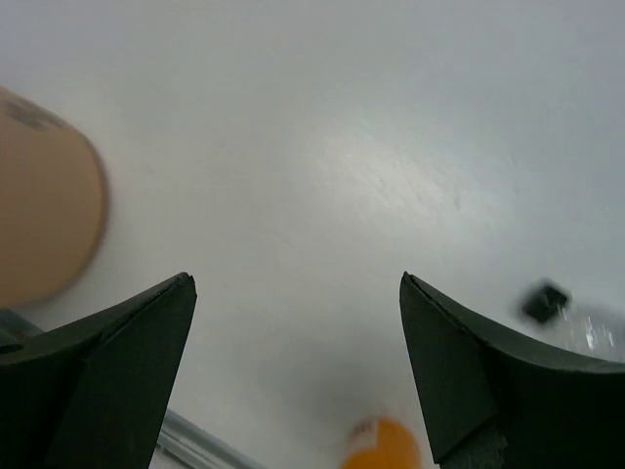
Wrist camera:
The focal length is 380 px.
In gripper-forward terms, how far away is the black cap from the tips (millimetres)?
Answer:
70 millimetres
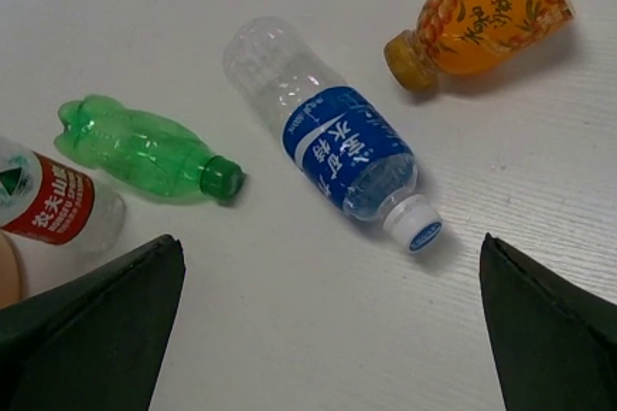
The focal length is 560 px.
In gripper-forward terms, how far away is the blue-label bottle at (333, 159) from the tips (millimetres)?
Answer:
144 millimetres
